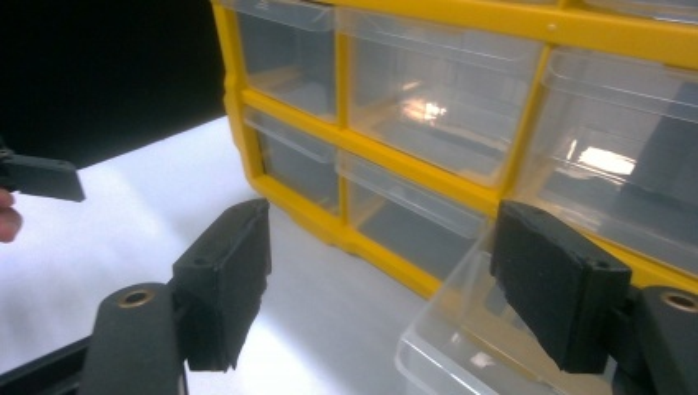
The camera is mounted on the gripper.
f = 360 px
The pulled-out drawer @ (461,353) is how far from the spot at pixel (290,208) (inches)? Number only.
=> 7.7
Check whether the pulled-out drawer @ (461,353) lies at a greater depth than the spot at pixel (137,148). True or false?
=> false
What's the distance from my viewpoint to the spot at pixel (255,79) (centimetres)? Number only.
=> 31.0
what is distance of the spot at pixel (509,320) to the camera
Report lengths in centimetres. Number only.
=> 21.7
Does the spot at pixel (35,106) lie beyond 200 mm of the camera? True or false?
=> true
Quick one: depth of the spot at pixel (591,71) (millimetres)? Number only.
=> 138
